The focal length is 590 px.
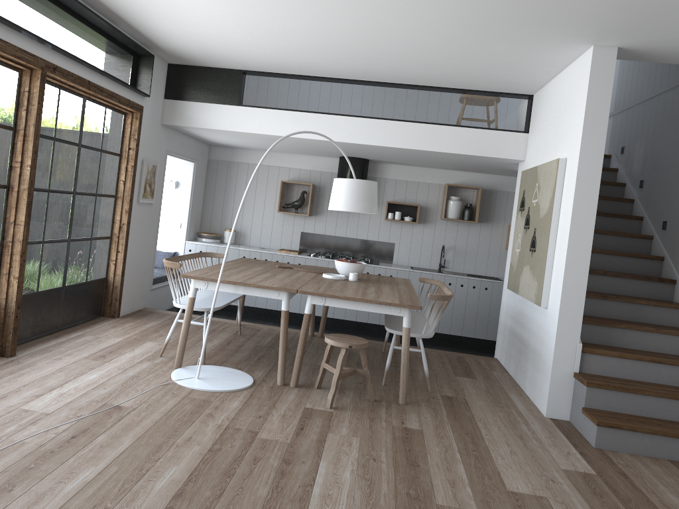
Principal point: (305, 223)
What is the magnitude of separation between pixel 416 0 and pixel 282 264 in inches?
128

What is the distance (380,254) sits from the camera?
326 inches

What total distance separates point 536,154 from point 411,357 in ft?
7.77

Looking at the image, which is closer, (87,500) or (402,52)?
(87,500)

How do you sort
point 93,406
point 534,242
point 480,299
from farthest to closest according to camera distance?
point 480,299, point 534,242, point 93,406

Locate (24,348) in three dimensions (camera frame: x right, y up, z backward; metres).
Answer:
(-2.25, -1.00, -4.69)

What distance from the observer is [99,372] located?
4.30 meters

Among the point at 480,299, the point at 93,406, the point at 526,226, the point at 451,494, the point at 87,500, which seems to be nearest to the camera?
the point at 87,500

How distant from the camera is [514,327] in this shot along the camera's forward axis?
576 centimetres

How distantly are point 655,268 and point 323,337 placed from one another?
330 centimetres

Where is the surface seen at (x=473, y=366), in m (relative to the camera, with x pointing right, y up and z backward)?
(1.68, -1.44, -5.86)

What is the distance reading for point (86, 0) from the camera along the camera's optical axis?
4761mm

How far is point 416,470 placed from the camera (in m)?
3.24

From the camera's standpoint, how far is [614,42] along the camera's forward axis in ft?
14.2

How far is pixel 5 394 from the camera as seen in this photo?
3656 millimetres

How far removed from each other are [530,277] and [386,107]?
2437 millimetres

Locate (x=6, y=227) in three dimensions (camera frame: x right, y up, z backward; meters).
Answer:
(-2.23, -0.03, -4.38)

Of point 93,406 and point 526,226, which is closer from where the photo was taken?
point 93,406

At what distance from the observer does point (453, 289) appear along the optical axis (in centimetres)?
759

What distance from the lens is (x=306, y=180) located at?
8408 millimetres

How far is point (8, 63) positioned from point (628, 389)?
498cm

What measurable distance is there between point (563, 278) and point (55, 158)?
4220mm

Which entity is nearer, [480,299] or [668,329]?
[668,329]
